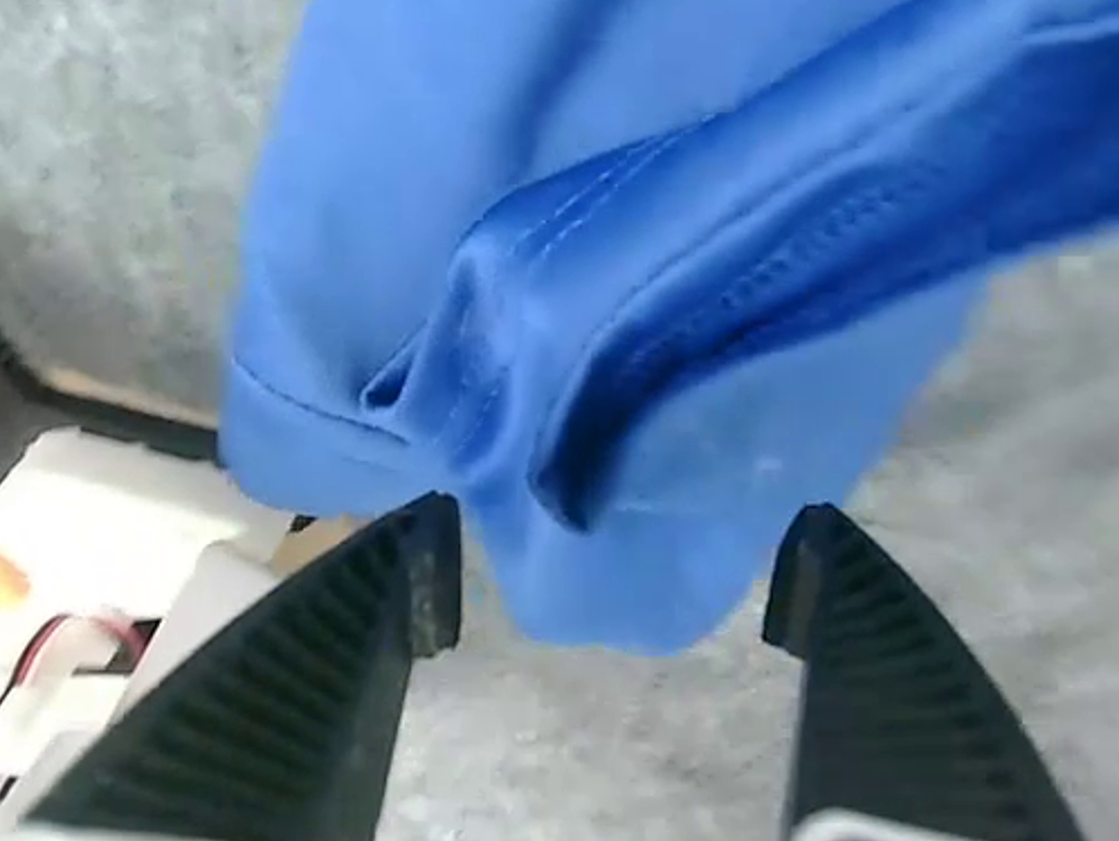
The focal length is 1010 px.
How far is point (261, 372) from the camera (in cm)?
16.7
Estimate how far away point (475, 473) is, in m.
0.177
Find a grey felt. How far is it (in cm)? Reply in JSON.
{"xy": [57, 10], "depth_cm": 16.8}
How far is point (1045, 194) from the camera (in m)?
0.152
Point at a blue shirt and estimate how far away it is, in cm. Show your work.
Location: (670, 127)
Edge pixels: (246, 238), (1059, 238)
Size in pixels = 1059 - 246 = 813 px
Actual size ≈ 12.4 cm
Distance from the camera = focal length × actual size / size in pixels = 1010 × 12.4 / 813 = 15.4 cm
